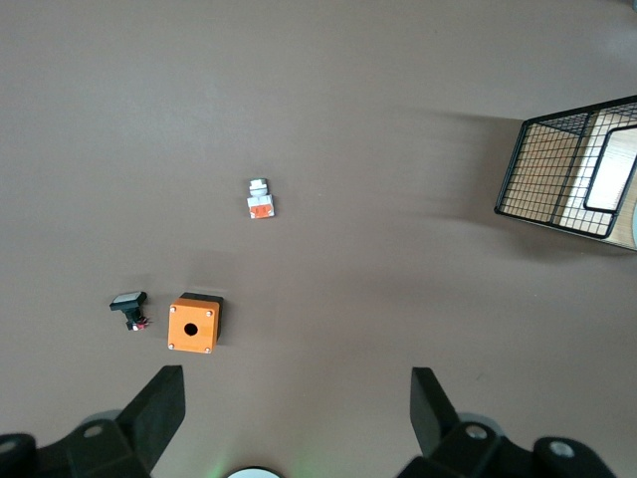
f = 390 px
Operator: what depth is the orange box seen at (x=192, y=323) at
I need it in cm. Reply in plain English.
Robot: Relative to the camera, the orange box seen at (x=192, y=323) sits at a depth of 61.8 cm.
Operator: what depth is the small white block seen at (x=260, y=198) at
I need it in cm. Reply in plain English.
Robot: Relative to the camera, the small white block seen at (x=260, y=198) sits at a depth of 61.7 cm.
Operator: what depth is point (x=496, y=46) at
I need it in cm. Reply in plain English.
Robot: Relative to the camera, point (x=496, y=46) sits at a depth of 60.7 cm.
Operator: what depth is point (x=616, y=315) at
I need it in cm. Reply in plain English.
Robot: Relative to the camera, point (x=616, y=315) sits at a depth of 70.0 cm.
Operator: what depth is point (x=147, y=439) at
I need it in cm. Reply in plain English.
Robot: Relative to the camera, point (x=147, y=439) sits at a depth of 12.1 cm.
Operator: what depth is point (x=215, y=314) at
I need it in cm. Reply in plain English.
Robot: Relative to the camera, point (x=215, y=314) sits at a depth of 62.1 cm.
